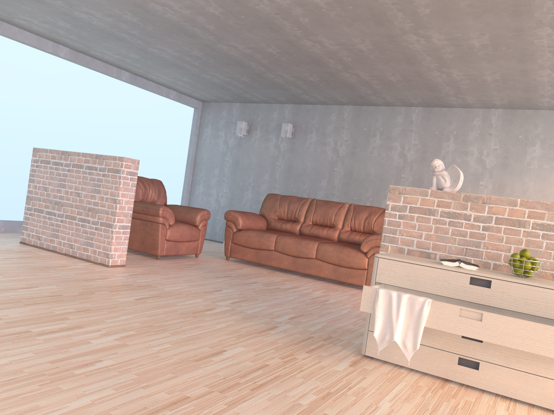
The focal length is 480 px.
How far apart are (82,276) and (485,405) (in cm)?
312

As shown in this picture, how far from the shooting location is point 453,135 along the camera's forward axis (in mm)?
6589

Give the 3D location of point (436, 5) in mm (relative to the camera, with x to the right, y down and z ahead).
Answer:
(1203, -1521, 3610)

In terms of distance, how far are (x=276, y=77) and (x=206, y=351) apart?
178 inches

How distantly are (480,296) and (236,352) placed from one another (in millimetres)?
1325

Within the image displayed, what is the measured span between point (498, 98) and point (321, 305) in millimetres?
3580

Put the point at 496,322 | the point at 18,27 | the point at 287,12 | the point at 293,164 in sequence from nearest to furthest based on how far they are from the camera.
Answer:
the point at 496,322, the point at 287,12, the point at 18,27, the point at 293,164

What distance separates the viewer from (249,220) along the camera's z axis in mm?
6324

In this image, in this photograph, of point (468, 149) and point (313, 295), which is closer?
point (313, 295)

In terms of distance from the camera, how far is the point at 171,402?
1869 millimetres

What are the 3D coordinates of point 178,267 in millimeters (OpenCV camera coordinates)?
(-1057, 640, 5135)

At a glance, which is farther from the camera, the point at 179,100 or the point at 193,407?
the point at 179,100

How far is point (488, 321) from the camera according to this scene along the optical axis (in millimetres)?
2305

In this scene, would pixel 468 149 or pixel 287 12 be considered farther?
pixel 468 149

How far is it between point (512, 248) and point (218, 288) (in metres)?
2.44

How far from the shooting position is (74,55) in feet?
21.1

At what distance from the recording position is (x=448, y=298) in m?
2.73

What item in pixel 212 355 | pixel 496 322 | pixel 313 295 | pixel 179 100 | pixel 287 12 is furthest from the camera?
pixel 179 100

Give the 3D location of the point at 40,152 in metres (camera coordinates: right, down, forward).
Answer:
(-2.55, -0.60, 5.16)

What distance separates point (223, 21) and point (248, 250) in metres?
2.75

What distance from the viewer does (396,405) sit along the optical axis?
2158 mm

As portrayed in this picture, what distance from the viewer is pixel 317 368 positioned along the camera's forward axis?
8.24 feet

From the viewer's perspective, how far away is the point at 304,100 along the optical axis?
7433 millimetres
